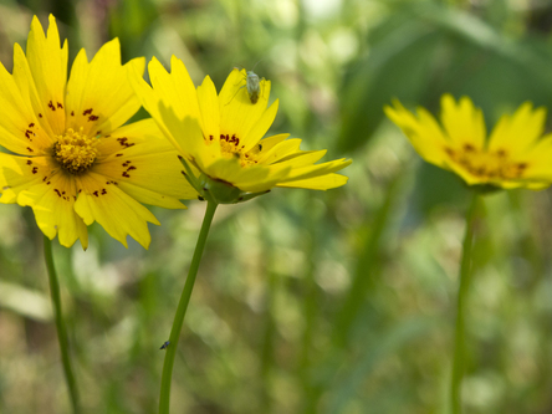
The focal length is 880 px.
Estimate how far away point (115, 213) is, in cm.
16.6
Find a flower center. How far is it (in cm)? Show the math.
Location: (486, 163)
Edges: (445, 152), (524, 172)
Span in pixels = √((524 − 445)² + (172 − 152)²) = 81 px
Real span ≈ 2.0 cm
Distance = focal length × real span ÷ span in pixels = 880 × 2.0 ÷ 81 = 21.7 cm
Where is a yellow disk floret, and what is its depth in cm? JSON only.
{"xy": [75, 151], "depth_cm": 17.8}
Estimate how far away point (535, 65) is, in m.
0.270
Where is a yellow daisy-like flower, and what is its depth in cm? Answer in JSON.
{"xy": [75, 142], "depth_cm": 18.0}
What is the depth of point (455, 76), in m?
0.279
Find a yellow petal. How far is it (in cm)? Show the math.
Location: (49, 71)
Edges: (36, 16), (57, 133)
Span in pixels = √((57 − 36)² + (133 − 16)²) = 119 px
Real span ≈ 2.3 cm
Distance = focal length × real span ÷ span in pixels = 880 × 2.3 ÷ 119 = 17.0 cm
